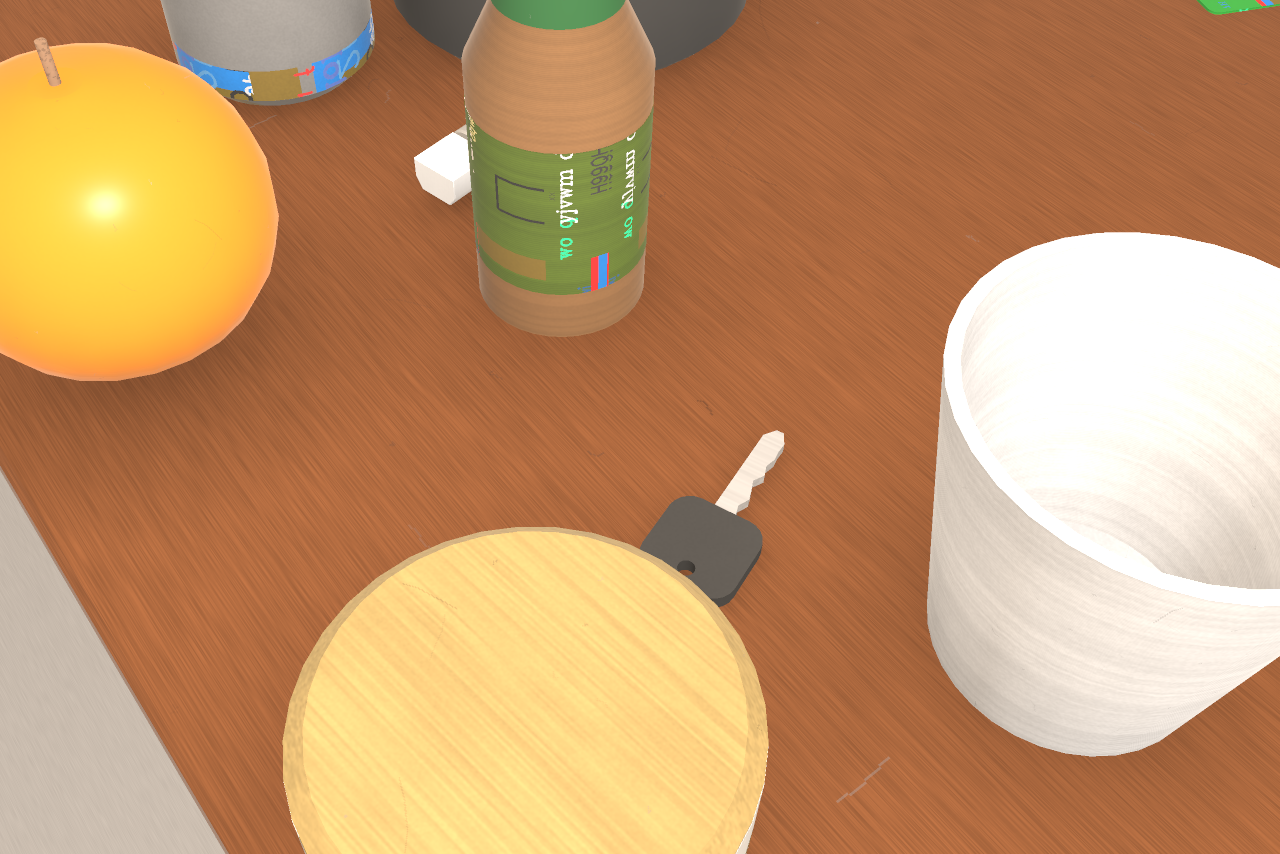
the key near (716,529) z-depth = 29 centimetres.
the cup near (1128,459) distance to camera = 28 centimetres.
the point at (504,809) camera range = 21 centimetres.
